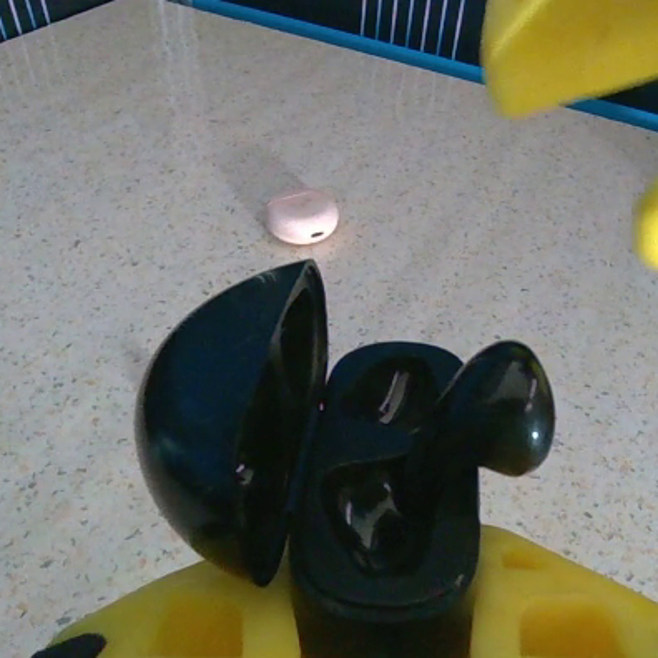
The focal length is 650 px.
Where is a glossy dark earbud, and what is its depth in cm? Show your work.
Position in the image: (491, 422)
Edges: (415, 440), (552, 394)
Apparent size = sqrt((552 - 415)^2 + (440 - 394)^2) = 145 px
Real size ≈ 1.7 cm
Distance from the camera = focal length * real size / apparent size = 650 * 1.7 / 145 = 7.6 cm
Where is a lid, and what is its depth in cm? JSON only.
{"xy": [233, 386], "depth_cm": 6.7}
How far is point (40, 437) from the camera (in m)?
0.304
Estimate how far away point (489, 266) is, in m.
0.428
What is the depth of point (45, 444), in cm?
30.2
